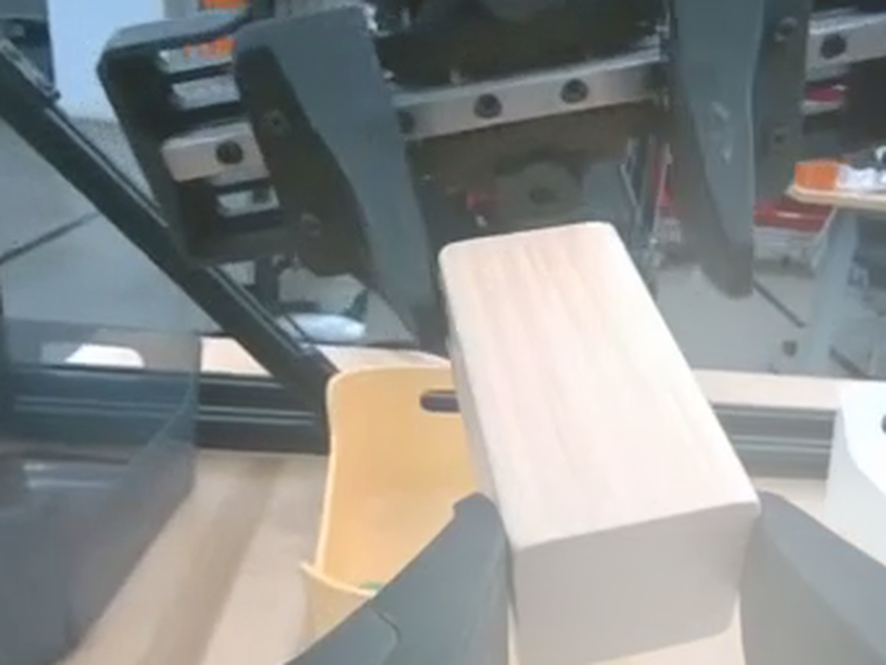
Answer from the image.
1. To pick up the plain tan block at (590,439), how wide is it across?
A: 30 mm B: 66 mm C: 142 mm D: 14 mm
A
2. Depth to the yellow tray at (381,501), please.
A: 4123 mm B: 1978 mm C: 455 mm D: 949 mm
C
